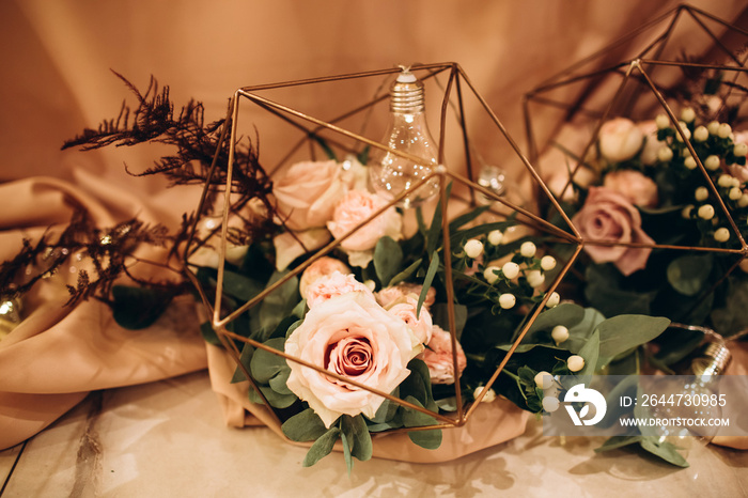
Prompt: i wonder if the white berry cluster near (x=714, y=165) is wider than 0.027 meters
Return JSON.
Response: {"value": true}

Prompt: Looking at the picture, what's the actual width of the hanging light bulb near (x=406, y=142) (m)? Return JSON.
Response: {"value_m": 0.050}

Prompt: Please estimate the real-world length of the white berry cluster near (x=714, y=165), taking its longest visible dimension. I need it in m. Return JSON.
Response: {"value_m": 0.109}

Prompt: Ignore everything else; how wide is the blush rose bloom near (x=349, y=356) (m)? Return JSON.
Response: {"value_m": 0.073}

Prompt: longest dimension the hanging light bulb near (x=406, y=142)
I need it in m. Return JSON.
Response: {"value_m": 0.106}

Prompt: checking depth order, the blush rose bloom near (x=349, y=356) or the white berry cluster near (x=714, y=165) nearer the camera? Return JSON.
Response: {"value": "blush rose bloom"}

